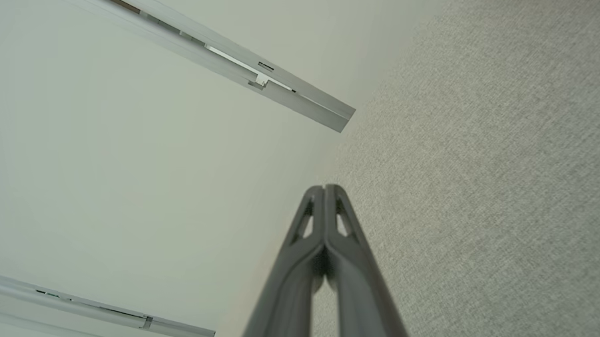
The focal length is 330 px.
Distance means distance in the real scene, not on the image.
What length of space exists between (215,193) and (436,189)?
30.57 inches

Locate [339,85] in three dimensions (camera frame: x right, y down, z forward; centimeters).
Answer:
(9.3, -19.0, 75.3)

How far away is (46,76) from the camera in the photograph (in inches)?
29.52

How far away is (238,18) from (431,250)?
2.027 feet

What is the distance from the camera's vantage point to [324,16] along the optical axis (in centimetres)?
67.1

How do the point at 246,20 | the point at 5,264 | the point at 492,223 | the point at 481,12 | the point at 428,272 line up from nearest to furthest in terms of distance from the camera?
the point at 492,223 → the point at 428,272 → the point at 481,12 → the point at 246,20 → the point at 5,264

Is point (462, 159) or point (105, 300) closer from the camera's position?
point (462, 159)

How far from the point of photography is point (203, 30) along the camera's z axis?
27.09 inches

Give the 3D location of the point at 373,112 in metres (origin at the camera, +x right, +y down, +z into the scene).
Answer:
(0.090, -0.067, 0.390)

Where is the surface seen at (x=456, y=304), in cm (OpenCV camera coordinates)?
(9.1, 7.8, 18.6)

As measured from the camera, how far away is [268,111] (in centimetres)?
79.9

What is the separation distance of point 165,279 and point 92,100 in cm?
64.4

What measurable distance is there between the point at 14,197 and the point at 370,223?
1.079 metres

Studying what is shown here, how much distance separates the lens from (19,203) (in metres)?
0.951

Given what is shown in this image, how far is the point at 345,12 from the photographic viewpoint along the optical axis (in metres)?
0.666

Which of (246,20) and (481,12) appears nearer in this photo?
(481,12)

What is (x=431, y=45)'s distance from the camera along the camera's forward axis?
1.077 feet

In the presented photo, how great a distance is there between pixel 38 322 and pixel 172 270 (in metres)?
0.479

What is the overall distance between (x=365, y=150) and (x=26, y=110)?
0.850m

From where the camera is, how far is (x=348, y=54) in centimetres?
71.4

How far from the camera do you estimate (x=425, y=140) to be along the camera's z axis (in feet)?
0.882

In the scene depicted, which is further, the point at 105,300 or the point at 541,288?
the point at 105,300

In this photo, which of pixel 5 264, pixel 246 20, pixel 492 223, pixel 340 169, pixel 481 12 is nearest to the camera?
pixel 492 223
